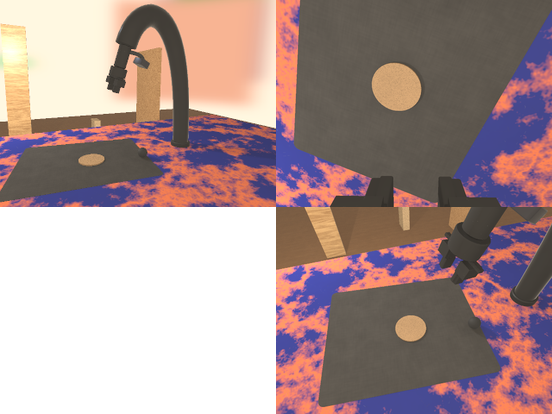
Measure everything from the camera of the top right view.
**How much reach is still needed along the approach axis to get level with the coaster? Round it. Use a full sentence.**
The axial distance from the jaws to the coaster is 11 inches.

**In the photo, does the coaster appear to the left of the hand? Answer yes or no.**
yes

